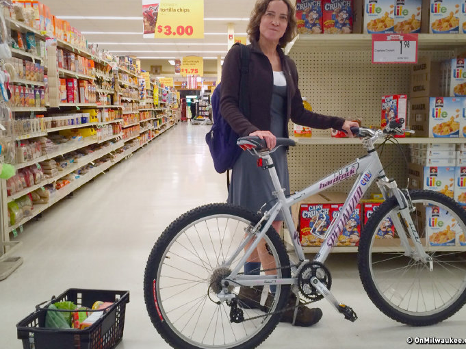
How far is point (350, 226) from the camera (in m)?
2.781
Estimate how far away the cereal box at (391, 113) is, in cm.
273.0
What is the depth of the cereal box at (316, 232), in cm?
274.6
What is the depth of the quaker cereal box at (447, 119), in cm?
269.5
